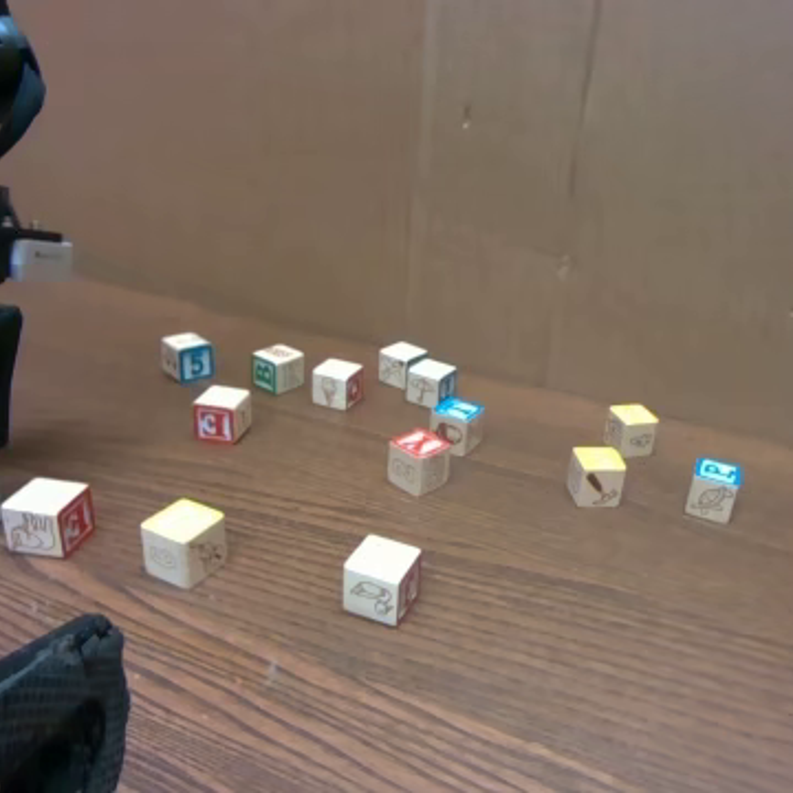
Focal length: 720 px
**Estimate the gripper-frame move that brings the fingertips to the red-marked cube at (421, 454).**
2.1 inches left / 6.1 inches down / 13.0 inches forward

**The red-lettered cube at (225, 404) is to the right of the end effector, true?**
no

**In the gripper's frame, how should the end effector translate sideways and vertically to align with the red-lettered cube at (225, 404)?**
7.6 inches left / 5.5 inches down

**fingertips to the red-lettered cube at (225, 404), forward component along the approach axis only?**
14.7 inches

